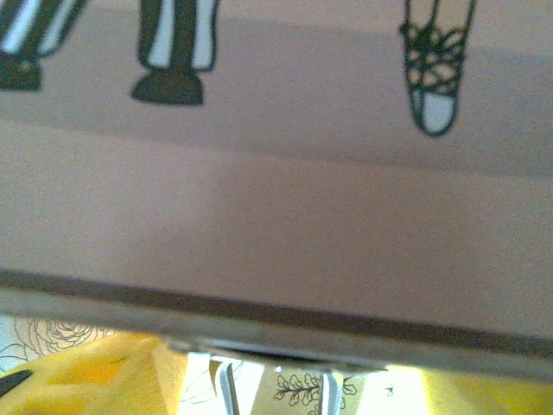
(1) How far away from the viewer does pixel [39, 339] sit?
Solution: 10.8 centimetres
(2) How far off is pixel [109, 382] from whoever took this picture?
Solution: 6.1 centimetres
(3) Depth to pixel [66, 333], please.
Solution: 10.8 centimetres
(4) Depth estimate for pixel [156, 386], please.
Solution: 7.1 centimetres
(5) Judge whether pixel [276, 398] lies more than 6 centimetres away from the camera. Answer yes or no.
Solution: yes
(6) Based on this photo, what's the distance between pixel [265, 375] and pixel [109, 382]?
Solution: 5.5 centimetres
